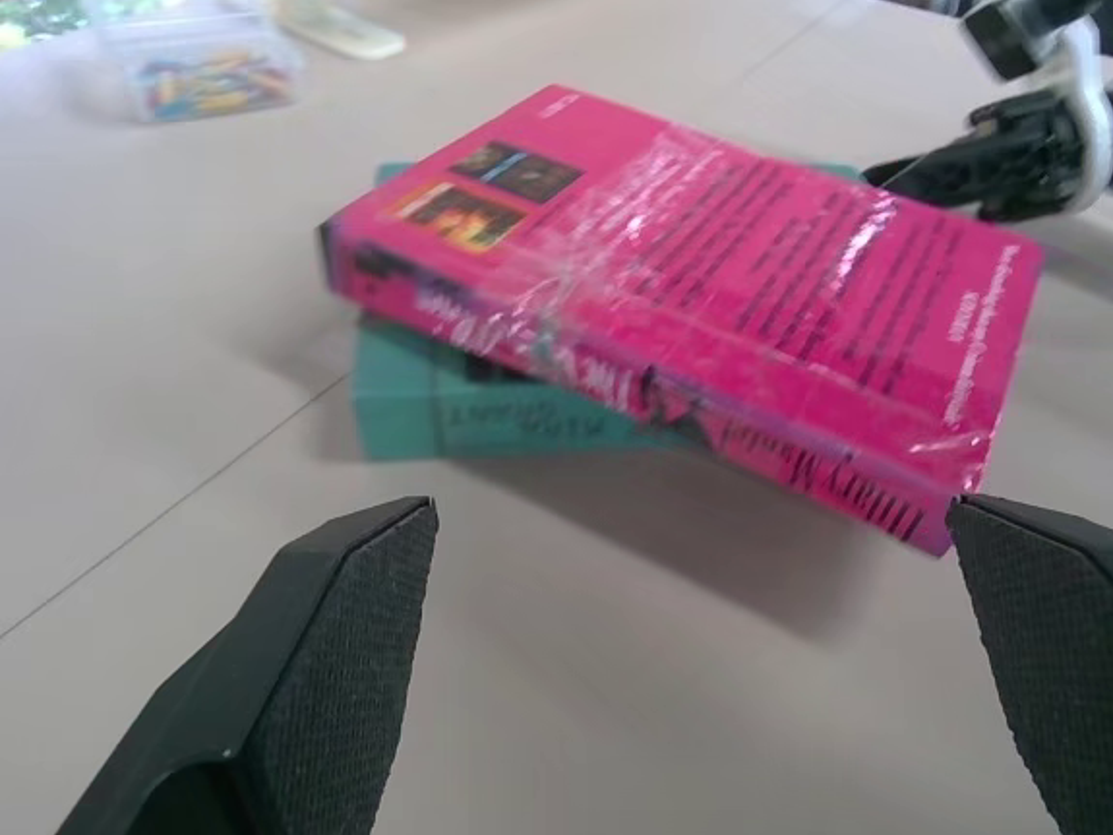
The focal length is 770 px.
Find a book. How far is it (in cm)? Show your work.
Location: (775, 250)
Edges: (426, 159), (1001, 405)
Size in the image = √((1001 - 426)² + (405 - 159)²) = 625 px
Real size ≈ 22.1 cm
Depth = focal length · real size / size in the image = 770 · 22.1 / 625 = 27.2 cm
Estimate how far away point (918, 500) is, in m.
0.21
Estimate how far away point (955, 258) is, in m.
0.28
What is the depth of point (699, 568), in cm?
23.3
